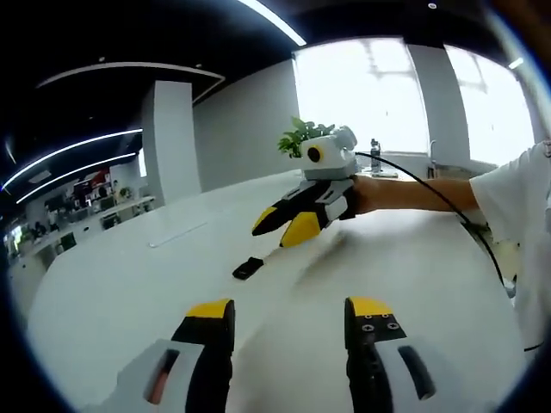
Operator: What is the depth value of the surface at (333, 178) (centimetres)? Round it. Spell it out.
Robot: Twenty-six centimetres
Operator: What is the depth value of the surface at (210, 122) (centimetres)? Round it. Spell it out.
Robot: Two hundred ninety-three centimetres
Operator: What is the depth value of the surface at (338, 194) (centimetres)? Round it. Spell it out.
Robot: Twenty-two centimetres
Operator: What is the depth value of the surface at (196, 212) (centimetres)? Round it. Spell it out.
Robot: Fifty-six centimetres
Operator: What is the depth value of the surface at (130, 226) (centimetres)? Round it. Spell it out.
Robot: Fifty-one centimetres
